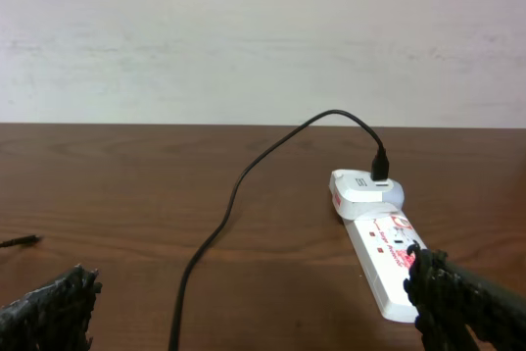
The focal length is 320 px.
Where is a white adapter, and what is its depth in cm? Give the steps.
Position in the image: (367, 200)
Edge pixels: (357, 253), (413, 228)
Size in pixels = sqrt((413 - 357)^2 + (253 - 228)^2) = 61 px
True size: about 6.3 cm
Depth = focal length * true size / size in pixels = 320 * 6.3 / 61 = 33.0 cm
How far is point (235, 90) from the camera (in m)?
0.580
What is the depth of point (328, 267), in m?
0.315
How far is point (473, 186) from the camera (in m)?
0.435
